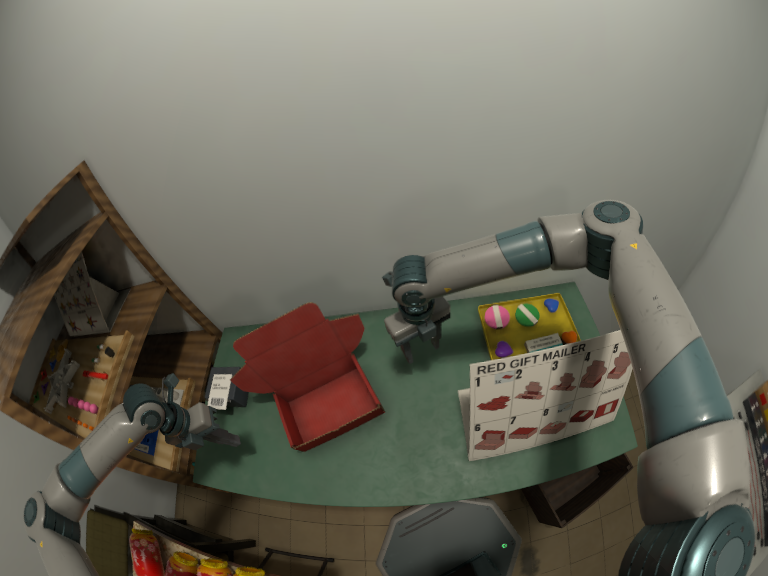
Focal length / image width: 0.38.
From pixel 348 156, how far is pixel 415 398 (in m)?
0.61

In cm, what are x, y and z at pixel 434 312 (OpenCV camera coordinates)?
(9.8, 4.7, 55.5)

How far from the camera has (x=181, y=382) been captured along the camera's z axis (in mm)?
847

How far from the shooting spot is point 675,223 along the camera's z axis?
2.092 feet

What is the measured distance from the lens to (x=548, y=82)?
397mm

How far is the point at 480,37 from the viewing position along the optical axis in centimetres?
34.7

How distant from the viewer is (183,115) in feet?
1.36

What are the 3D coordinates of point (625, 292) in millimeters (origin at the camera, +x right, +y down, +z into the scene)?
(278, 5, 253)

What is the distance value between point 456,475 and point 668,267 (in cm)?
120.1

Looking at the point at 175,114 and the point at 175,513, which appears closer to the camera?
the point at 175,114

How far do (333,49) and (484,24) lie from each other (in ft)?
0.86

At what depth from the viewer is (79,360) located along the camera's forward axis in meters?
0.59

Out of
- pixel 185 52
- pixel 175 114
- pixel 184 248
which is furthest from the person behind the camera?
pixel 184 248

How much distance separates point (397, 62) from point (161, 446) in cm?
125.9

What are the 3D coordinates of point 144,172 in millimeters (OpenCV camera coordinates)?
(-574, -277, 489)

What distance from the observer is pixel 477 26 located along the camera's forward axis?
0.33 meters

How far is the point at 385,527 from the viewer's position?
1.06 m

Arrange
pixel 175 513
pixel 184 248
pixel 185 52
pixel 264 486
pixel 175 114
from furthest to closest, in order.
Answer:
pixel 175 513, pixel 184 248, pixel 264 486, pixel 175 114, pixel 185 52

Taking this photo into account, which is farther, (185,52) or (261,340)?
(261,340)

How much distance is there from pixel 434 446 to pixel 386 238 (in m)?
0.53

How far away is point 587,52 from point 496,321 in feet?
2.42

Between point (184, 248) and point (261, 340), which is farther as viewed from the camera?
point (184, 248)

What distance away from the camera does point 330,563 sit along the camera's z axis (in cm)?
95.1
